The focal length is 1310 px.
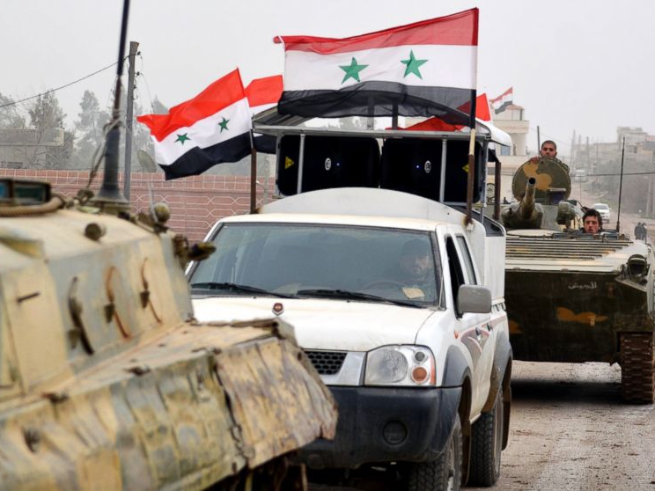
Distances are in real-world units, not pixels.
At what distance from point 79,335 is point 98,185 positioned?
21633 mm

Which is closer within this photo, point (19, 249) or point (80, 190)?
point (19, 249)

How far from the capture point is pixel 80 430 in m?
3.53

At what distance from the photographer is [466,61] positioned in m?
12.0

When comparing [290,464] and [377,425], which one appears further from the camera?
[377,425]

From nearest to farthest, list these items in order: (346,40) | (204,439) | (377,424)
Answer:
(204,439)
(377,424)
(346,40)

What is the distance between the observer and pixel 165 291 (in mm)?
5124

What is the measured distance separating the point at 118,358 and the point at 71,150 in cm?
3932

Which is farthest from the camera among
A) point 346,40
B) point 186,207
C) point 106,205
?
point 186,207

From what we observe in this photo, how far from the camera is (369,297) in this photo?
24.9ft

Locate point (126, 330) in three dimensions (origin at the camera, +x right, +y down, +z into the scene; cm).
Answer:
(-69, 29, 452)

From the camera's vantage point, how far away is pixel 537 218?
675 inches

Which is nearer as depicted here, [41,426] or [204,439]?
[41,426]

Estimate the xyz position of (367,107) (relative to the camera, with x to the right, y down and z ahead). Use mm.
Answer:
(378, -1299, 12369)

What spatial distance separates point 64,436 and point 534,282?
10.7m

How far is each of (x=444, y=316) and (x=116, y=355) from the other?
3315 millimetres

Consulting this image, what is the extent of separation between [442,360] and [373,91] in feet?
18.2

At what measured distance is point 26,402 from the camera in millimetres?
3474

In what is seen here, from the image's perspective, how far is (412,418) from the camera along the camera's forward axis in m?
6.65

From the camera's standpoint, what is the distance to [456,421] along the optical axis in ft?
23.3

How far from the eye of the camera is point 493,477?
8797mm

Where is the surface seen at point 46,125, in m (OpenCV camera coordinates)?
(-8.77, -3.75, 41.24)

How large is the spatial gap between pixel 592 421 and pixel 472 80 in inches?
135
